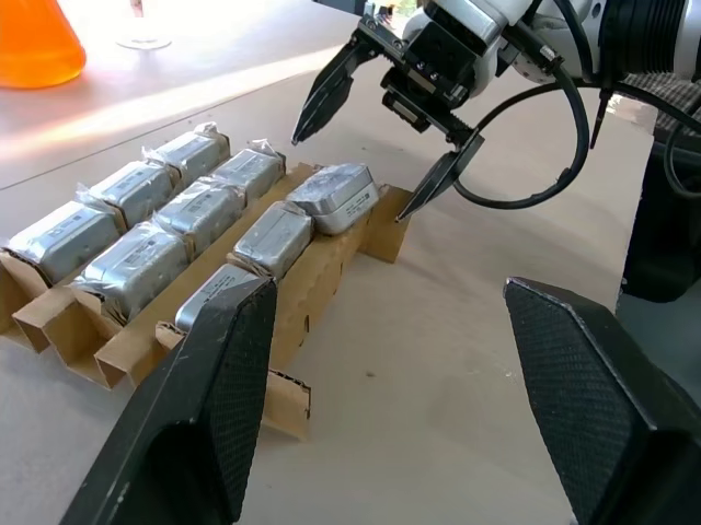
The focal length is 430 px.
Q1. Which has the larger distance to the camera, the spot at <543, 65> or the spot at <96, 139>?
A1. The spot at <96, 139>.

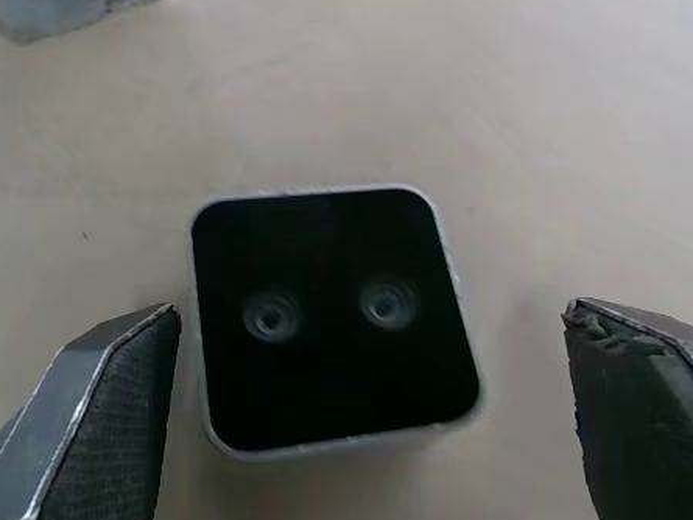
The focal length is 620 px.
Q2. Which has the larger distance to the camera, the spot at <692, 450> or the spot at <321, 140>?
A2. The spot at <321, 140>.

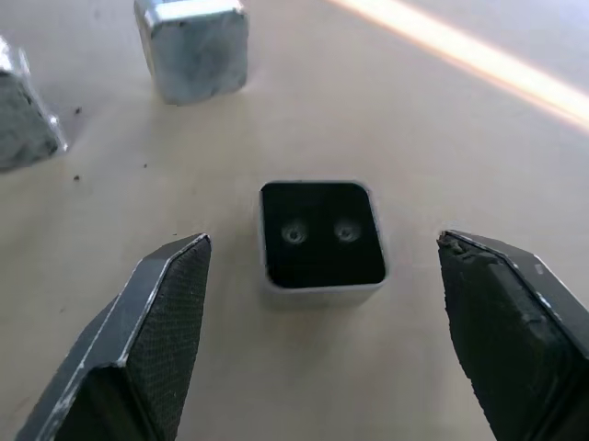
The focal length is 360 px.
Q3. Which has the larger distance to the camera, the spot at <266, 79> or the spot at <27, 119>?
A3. The spot at <266, 79>.

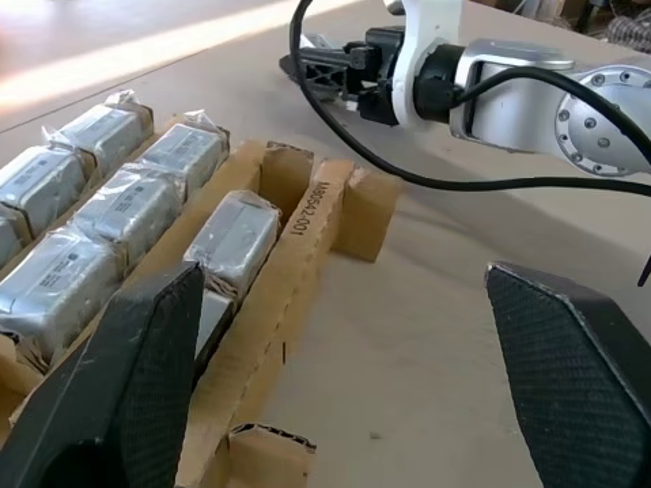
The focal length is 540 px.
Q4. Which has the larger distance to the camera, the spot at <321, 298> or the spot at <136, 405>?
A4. The spot at <321, 298>.

